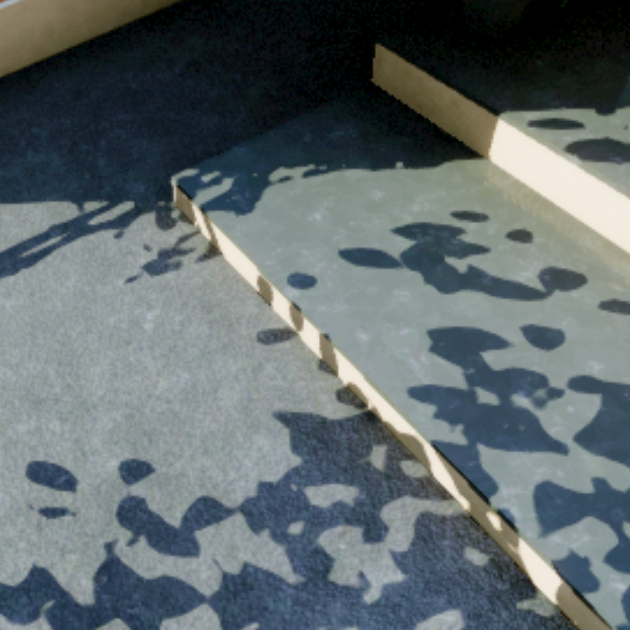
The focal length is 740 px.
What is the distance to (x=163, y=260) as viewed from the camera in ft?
9.61

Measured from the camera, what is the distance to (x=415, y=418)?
90.3 inches

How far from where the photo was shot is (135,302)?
2.78 metres

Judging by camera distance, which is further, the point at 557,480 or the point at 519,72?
the point at 519,72

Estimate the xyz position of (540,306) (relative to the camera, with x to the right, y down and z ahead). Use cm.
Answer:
(69, 0, 260)

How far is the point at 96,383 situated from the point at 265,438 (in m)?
0.64

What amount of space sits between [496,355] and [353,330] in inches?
17.3

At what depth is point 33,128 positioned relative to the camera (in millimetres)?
3518

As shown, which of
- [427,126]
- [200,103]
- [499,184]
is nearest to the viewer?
[499,184]

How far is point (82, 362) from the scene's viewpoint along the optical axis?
2575 mm

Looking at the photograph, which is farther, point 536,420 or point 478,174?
point 478,174

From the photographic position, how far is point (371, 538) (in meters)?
2.18

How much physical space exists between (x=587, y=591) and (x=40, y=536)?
4.95ft

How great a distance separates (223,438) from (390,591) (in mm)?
695

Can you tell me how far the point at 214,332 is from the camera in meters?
2.69

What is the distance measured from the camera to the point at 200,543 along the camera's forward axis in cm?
214

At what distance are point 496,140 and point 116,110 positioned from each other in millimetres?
1744

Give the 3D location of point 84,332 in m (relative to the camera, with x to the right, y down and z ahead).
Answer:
(-0.86, 0.07, 2.67)

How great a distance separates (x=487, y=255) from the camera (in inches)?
108

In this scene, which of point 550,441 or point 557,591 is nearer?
point 557,591

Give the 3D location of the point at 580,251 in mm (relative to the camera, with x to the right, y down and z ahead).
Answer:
(847, -188, 2775)

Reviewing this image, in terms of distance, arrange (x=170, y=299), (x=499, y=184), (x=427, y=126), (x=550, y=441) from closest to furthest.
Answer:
1. (x=550, y=441)
2. (x=170, y=299)
3. (x=499, y=184)
4. (x=427, y=126)

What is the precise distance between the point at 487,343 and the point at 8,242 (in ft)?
6.30
